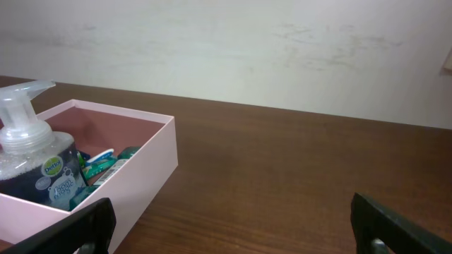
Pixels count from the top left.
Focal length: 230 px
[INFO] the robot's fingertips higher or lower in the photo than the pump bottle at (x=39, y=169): lower
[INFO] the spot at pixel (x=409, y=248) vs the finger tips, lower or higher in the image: lower
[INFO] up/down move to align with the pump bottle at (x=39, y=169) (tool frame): down by 7.2 cm
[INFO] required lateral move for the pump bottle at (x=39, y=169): left
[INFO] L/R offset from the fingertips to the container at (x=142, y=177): left by 10.3 cm
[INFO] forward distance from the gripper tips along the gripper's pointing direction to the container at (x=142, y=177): 16.1 cm
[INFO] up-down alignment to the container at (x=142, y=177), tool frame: down by 10.6 cm
